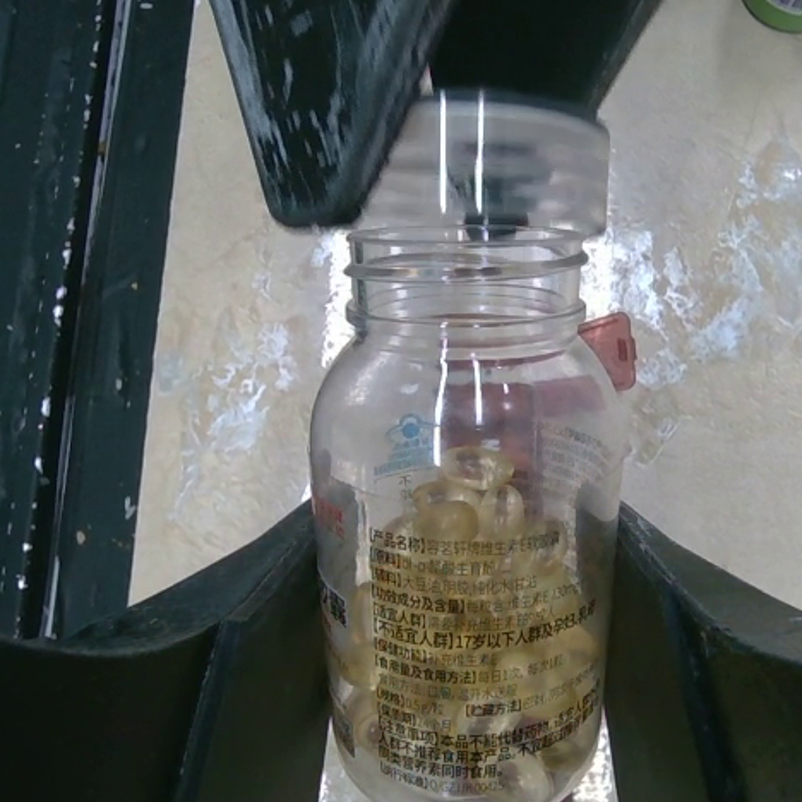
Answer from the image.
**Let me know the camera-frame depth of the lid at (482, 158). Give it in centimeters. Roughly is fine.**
roughly 8 centimetres

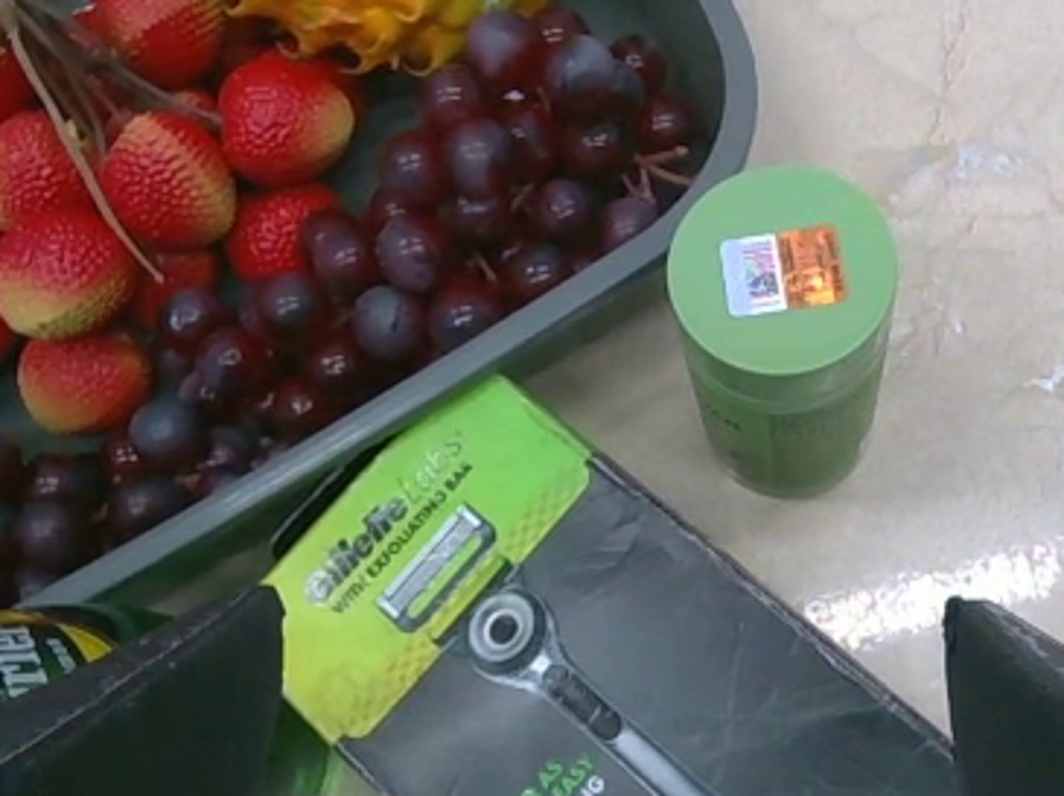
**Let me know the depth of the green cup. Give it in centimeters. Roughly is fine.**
roughly 24 centimetres

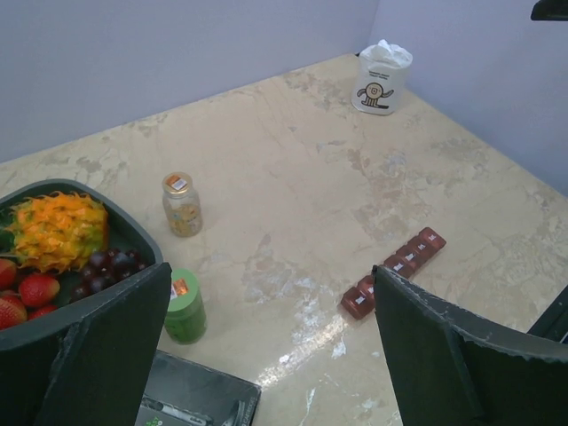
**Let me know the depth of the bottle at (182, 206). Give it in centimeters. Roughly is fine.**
roughly 47 centimetres

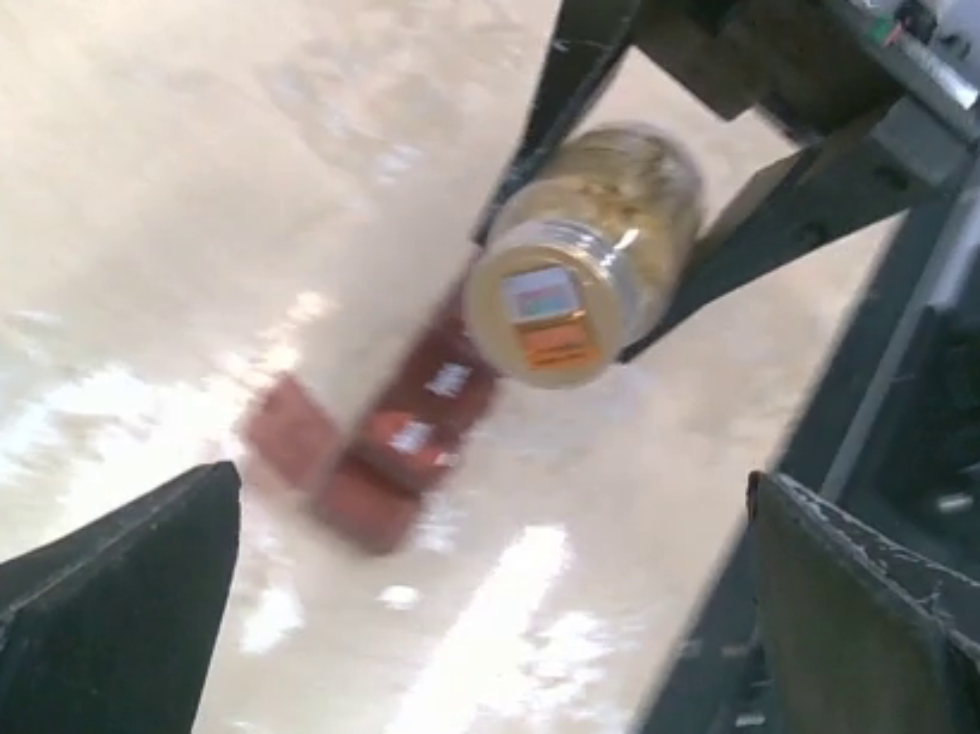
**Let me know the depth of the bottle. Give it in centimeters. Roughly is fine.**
roughly 21 centimetres

